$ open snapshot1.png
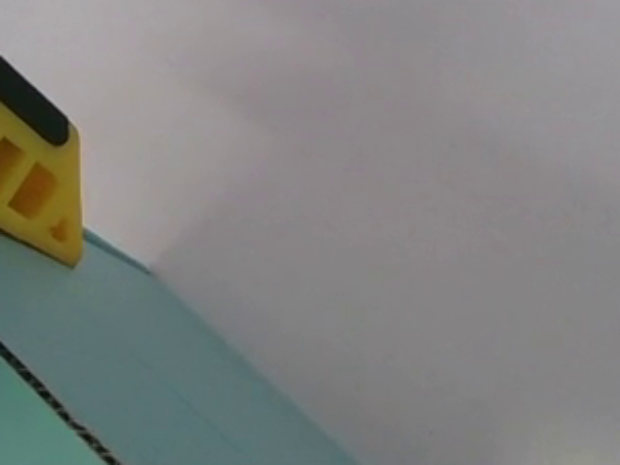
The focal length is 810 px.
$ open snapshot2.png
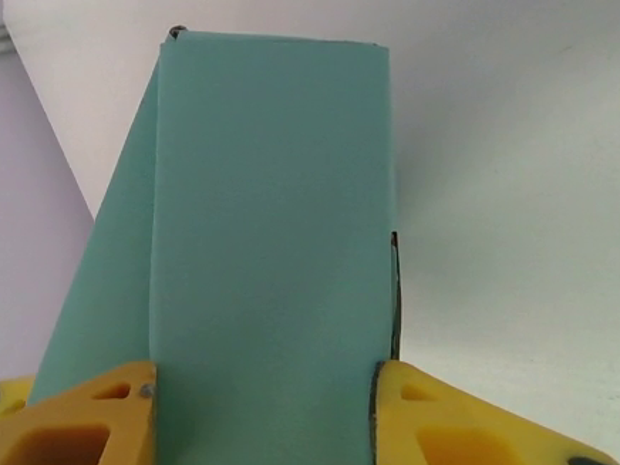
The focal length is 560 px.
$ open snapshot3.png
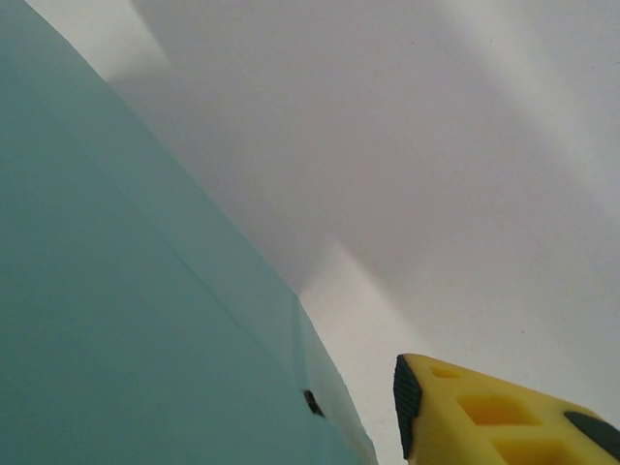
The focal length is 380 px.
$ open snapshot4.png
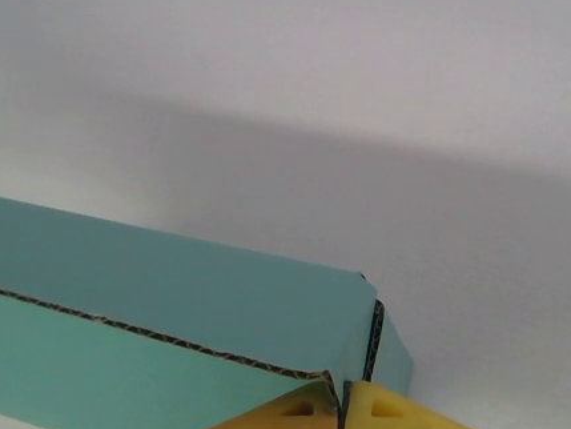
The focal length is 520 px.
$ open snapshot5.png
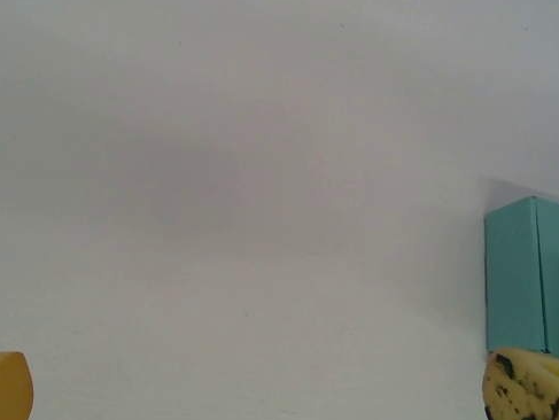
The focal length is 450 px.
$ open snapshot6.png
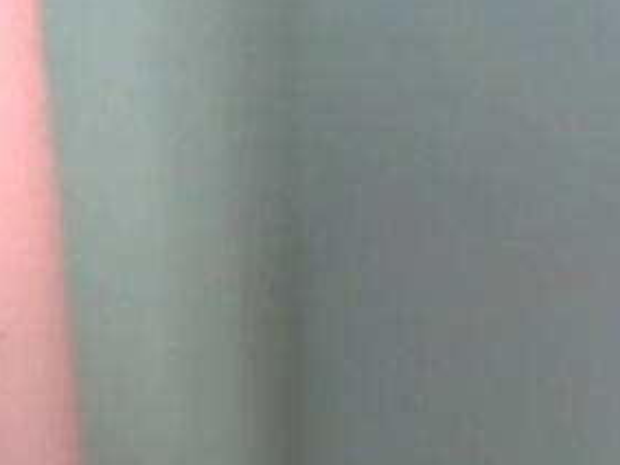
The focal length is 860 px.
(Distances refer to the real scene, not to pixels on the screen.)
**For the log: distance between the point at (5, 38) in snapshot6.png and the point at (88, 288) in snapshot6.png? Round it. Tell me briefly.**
Around 0.03 m.

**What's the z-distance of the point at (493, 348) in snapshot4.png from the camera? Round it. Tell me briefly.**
Approximately 0.19 m.

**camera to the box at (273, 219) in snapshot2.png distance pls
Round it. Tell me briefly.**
The box at (273, 219) in snapshot2.png sits about 0.08 m away.

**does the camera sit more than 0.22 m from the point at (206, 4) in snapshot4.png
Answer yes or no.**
Yes

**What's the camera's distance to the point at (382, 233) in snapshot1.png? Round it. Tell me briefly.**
Close to 0.25 m.

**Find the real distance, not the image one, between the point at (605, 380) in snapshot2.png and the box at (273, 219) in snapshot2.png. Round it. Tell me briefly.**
My estimate is 0.13 m.

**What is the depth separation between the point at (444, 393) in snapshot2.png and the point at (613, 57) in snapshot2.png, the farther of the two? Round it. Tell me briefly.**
The point at (613, 57) in snapshot2.png sits 0.05 m further back.

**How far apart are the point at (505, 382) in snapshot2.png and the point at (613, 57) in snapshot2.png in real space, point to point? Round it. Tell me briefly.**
They're about 0.12 m apart.

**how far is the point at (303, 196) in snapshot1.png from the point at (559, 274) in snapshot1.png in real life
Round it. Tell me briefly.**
That's roughly 0.09 m.

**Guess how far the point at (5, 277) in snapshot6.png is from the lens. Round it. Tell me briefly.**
0.11 m from the camera.

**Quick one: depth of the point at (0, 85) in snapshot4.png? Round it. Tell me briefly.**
0.35 m, roughly.

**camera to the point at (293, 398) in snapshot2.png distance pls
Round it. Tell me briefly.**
I'd estimate 0.09 m.

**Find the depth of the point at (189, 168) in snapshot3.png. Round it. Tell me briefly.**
Looks like 0.19 m.

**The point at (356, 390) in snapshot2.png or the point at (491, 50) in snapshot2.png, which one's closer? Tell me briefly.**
I'd say the point at (356, 390) in snapshot2.png.

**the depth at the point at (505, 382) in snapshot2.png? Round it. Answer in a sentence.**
The camera is 0.21 m from the point at (505, 382) in snapshot2.png.

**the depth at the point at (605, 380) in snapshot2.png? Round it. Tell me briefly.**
That's 0.17 m.

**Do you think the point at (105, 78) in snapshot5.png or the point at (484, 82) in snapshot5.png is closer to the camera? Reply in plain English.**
The point at (105, 78) in snapshot5.png, by the look of it.

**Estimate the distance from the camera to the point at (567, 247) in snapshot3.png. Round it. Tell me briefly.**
0.20 m from the camera.

